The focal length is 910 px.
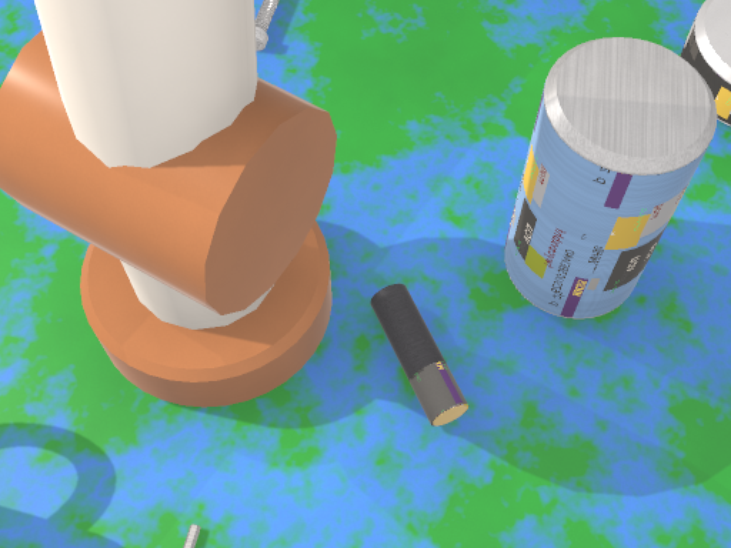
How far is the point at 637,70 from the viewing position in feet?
1.11

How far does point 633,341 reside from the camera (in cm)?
41.6

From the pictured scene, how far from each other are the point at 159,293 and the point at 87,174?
0.07 m

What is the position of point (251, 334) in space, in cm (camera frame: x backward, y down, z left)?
(-38.0, 2.5, 4.6)

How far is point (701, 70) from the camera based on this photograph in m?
0.47

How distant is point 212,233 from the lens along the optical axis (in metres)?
0.29

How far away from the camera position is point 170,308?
370 mm

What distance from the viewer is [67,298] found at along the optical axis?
0.43m

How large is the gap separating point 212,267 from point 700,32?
1.022 feet

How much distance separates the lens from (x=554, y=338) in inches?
16.42

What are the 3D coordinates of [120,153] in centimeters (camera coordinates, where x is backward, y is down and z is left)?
(-28.9, -3.7, 7.5)

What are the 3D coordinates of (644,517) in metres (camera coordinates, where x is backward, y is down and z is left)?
(-0.374, 0.104, -0.118)

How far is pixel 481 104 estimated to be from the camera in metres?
0.49

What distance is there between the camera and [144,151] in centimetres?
28.6
